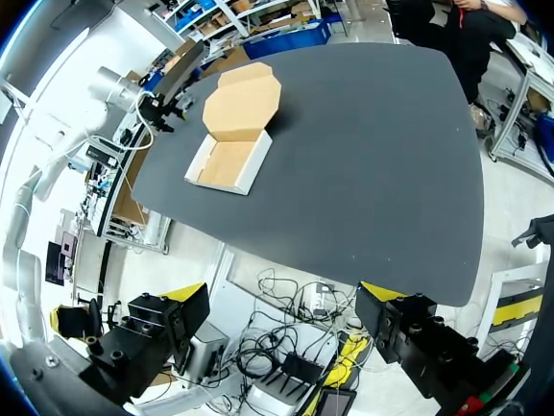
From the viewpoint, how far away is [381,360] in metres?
0.692

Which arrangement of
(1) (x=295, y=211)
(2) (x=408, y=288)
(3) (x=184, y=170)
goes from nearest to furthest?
1. (2) (x=408, y=288)
2. (1) (x=295, y=211)
3. (3) (x=184, y=170)

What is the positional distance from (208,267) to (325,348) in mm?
972

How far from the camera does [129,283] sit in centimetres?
191.1

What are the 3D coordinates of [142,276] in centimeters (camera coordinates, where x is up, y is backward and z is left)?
(-73.2, -178.8, 149.8)

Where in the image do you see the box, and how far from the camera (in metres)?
(232, 130), 0.468 metres

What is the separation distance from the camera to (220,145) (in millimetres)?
531

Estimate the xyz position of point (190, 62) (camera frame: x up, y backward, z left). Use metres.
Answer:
(1.779, -1.837, 1.067)

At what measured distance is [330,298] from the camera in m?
0.926

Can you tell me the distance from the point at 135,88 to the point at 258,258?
1.100m

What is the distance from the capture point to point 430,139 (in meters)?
0.276

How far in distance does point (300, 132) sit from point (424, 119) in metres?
0.269

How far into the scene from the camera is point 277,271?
113.4cm

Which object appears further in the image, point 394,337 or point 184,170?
point 184,170

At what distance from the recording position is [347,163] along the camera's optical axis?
33.9cm

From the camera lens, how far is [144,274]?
1.773 m

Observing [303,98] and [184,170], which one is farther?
[184,170]

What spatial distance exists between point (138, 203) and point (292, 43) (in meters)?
2.418
